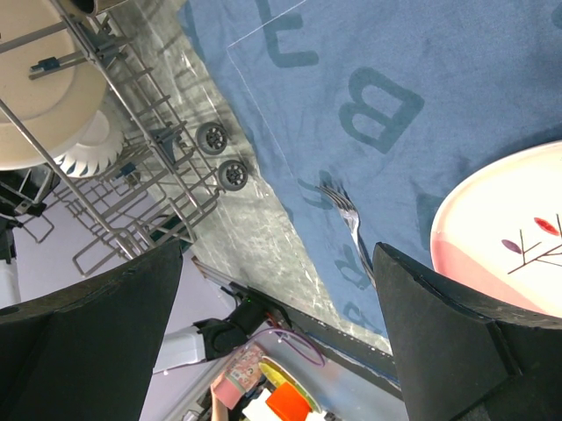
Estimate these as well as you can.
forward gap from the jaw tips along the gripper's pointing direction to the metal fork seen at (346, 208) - 4.6 in.
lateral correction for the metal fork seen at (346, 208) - Right.
